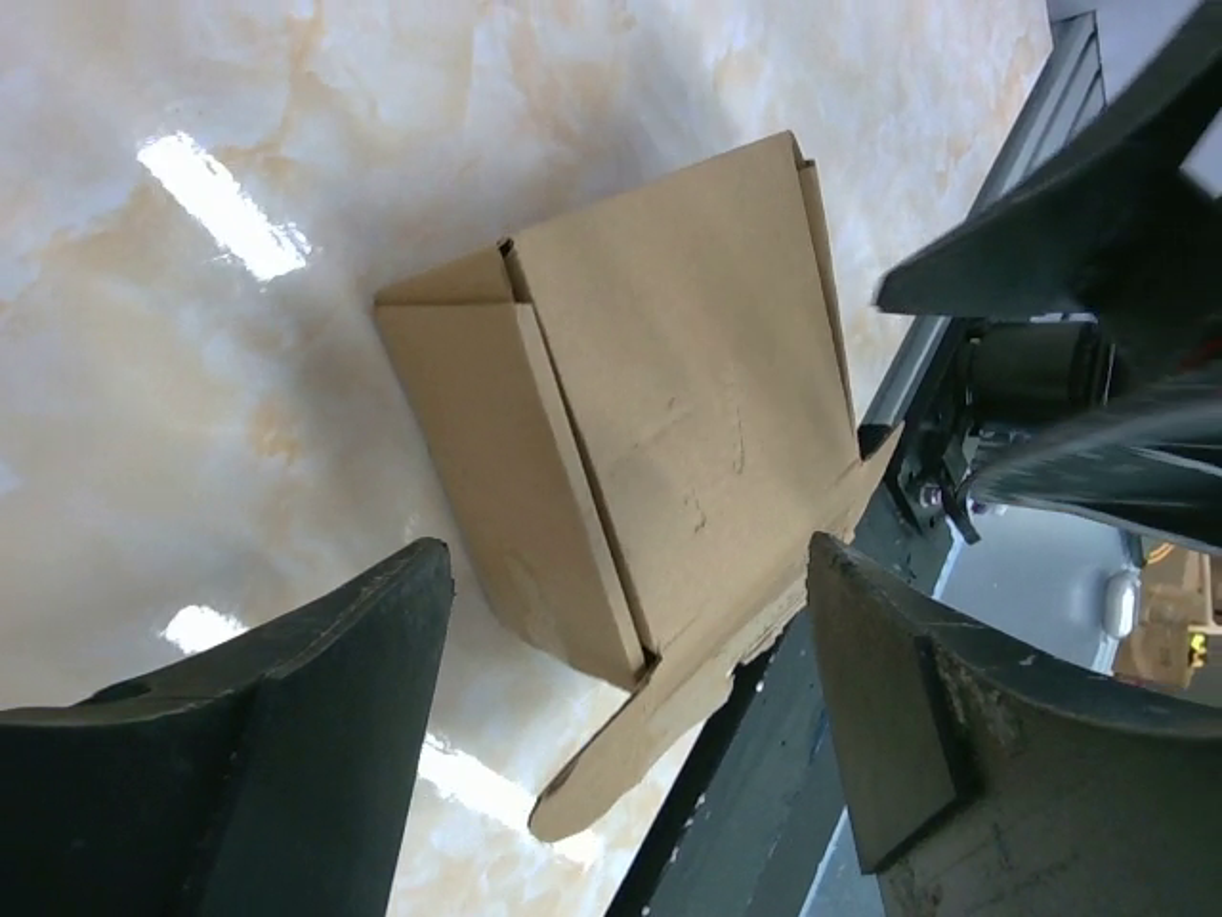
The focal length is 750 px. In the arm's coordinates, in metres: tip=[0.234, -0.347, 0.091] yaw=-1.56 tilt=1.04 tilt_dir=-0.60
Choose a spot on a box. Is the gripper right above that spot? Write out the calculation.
Box: at (625, 373)
Going straight down, the gripper lands at: (558, 540)
Gap right in the image ~ 0.011 m
Gap up in the image ~ 0.037 m
Image right, in the arm's axes = (cos(yaw), sin(yaw)) = (cos(-1.56), sin(-1.56)) = (0.011, -1.000)
Image up, in the arm's axes = (-sin(yaw), cos(yaw)) = (1.000, 0.011)
Move = gap right * image right + gap up * image up = 0.011 * (0.011, -1.000) + 0.037 * (1.000, 0.011) = (0.037, -0.011) m
New position = tip + move = (0.234, -0.347) + (0.037, -0.011) = (0.271, -0.358) m
Length of the move = sqrt(0.037**2 + (-0.011)**2) = 0.039 m
Lined up (within 0.02 m)? 0.039 >= 0.02, so no
